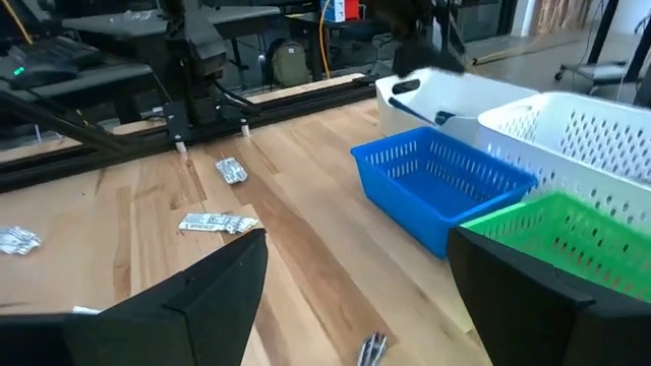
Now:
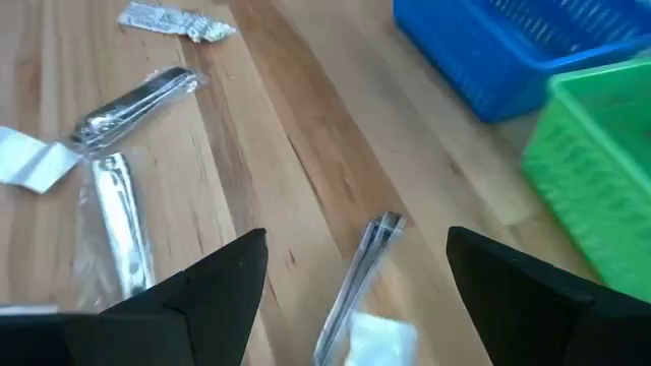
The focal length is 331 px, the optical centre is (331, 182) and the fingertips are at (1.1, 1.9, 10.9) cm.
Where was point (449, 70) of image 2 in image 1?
[405, 225]
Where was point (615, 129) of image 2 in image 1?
[526, 247]
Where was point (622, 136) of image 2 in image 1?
[533, 251]
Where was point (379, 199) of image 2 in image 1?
[370, 326]
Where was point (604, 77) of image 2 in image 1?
[502, 217]
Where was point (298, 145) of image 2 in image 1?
[308, 295]
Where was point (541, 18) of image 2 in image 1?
[463, 180]
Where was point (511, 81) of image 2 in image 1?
[440, 231]
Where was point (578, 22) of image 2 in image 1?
[484, 180]
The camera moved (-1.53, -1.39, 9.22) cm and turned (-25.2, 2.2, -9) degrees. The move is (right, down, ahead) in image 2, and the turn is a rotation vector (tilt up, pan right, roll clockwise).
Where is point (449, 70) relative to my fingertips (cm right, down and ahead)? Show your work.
Match in image 1: (405, 225)
Lens distortion: small
Corrected for the turn = (405, 225) rotated by (25.2, -2.2, 9) degrees = (398, 87)
Disparity in x = 398 − 449 = -51 px
Pixels from centre = 398 − 331 = 67 px
Depth = (focal length × move right − pixels from centre × move ahead) / disparity = (331 × (-1.53) − 67 × 9.22) / (-51) = (-506.43 − 617.74) / (-51) = -1124.17 / (-51) = 22.0 cm
Right of the camera = (x − centre x) × depth / focal length = (449 − 331) × 22.0 / 331 = 7.8 cm
Down from the camera = (y − centre y) × depth / focal length = (70 − 182) × 22.0 / 331 = -7.4 cm
From the fingertips = (right, down, depth) − fingertips = (7.8, -7.4, 22.0) − (1.1, 1.9, 10.9) = (6.7, -9.3, 11.1) cm
Between the fingers? no
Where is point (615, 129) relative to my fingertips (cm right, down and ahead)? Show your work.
Match in image 1: (526, 247)
Lens distortion: small
Corrected for the turn = (526, 247) rotated by (25.2, -2.2, 9) degrees = (507, 128)
Disparity in x = 507 − 615 = -108 px
Pixels from centre = 507 − 331 = 176 px
Depth = (focal length × move right − pixels from centre × move ahead) / disparity = (331 × (-1.53) − 176 × 9.22) / (-108) = (-506.43 − 1622.72) / (-108) = -2129.15 / (-108) = 19.7 cm
Right of the camera ≈ 17.1 cm
Down from the camera ≈ -3.2 cm
From the fingertips = (right, down, depth) − fingertips = (17.1, -3.2, 19.7) − (1.1, 1.9, 10.9) = (16.0, -5.1, 8.8) cm
Between the fingers? no
